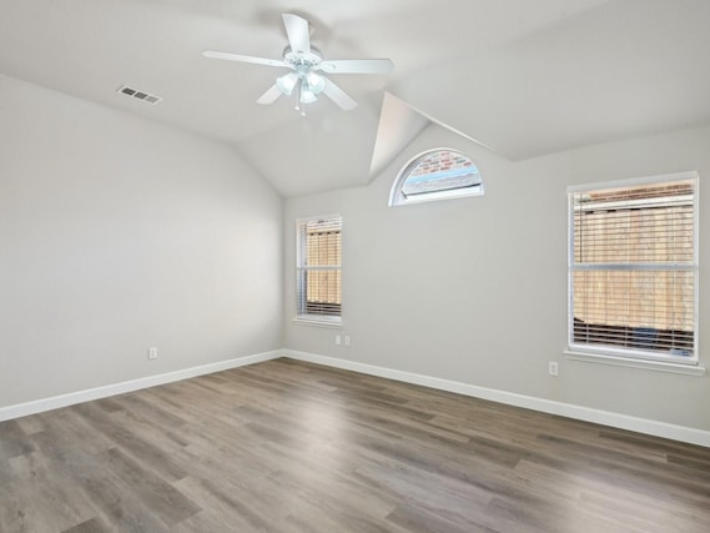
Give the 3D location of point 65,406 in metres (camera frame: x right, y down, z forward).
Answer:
(-2.79, 1.35, 3.81)

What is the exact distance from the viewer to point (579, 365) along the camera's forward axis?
3.32 meters

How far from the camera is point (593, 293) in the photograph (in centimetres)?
333

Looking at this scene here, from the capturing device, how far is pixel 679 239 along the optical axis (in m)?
2.94

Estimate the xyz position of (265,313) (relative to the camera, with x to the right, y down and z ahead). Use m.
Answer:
(-1.32, 0.70, 5.74)

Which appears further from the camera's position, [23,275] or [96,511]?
[23,275]

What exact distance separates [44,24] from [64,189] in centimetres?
159

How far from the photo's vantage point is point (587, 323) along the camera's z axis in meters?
3.37

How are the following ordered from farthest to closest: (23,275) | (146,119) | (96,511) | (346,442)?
(146,119), (23,275), (346,442), (96,511)

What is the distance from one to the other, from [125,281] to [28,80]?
2.02 m

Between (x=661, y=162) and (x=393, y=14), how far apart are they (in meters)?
2.39

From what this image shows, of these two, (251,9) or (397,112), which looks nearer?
(251,9)

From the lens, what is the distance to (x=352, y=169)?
4.73 meters

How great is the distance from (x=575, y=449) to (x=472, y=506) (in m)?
1.16

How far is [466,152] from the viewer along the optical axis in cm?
399

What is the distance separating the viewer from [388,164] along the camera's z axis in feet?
15.3

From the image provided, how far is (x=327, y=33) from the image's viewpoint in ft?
8.88

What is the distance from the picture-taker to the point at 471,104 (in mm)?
3274

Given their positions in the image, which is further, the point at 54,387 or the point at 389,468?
the point at 54,387

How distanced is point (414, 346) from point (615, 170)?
263cm

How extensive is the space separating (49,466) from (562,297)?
13.6 ft

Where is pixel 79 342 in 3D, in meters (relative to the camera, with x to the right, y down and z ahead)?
(-2.75, 0.76, 3.94)

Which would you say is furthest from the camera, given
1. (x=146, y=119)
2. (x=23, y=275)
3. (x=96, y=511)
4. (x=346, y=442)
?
(x=146, y=119)
